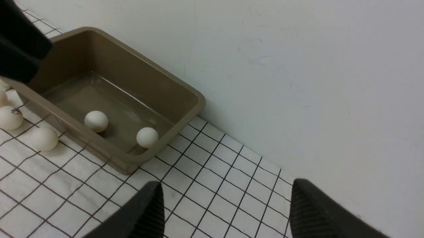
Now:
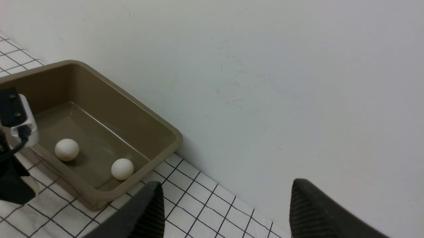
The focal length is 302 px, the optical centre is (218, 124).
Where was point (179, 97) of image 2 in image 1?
[199, 58]
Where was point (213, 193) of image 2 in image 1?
[239, 154]
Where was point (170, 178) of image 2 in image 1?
[196, 142]
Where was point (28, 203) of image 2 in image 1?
[62, 169]
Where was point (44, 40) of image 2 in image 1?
[60, 9]
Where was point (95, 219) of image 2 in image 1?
[126, 181]
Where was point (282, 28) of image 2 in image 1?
out of view
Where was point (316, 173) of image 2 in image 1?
[345, 129]
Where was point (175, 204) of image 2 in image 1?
[202, 166]
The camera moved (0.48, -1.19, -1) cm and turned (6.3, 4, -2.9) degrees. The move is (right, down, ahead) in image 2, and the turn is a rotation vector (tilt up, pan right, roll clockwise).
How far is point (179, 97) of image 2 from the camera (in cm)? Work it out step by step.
In image 1: (199, 58)
Lens distortion: small
Corrected for the turn = (199, 58) rotated by (-6.3, -4, 2.9) degrees = (181, 90)
Disparity in y = 90 - 97 = -7 px, too small to triangulate
Depth by eye ≈ 62.4 cm
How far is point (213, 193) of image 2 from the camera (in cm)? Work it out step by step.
In image 1: (239, 154)
Lens distortion: small
Corrected for the turn = (239, 154) rotated by (-6.3, -4, 2.9) degrees = (216, 188)
Disparity in y = 188 - 193 = -5 px, too small to triangulate
Depth by eye ≈ 65.6 cm
